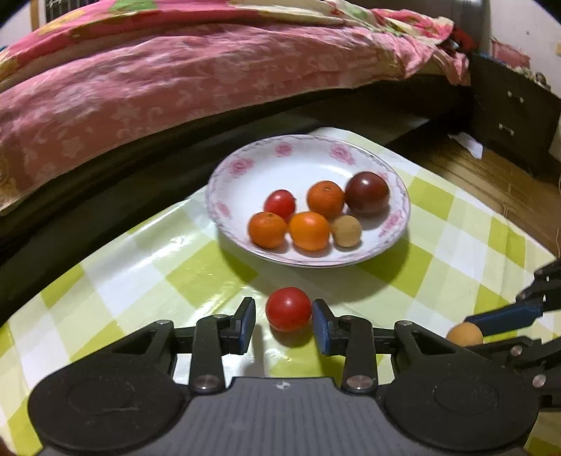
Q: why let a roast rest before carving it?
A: Resting lets the juices settle so less runs out when you cut it.
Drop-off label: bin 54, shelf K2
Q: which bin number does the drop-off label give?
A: Bin 54
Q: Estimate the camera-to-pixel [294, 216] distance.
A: 204mm.
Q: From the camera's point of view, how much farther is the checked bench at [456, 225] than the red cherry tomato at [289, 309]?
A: 98mm.
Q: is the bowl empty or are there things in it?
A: Things in it
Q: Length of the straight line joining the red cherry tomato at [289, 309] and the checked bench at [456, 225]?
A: 217mm.
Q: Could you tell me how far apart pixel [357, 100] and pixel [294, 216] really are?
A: 312mm.
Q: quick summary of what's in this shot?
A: Black gripper jaws are around a small round red item on a yellow-and-white checked cloth, with a floral-rimmed bowl of small round items behind it and a second black gripper at the right.
